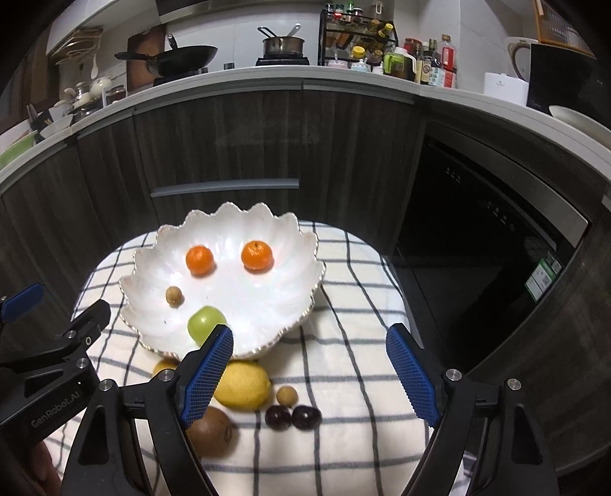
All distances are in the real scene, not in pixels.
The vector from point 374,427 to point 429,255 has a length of 607 mm.
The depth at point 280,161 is 723 mm.
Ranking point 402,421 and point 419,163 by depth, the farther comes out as point 419,163.
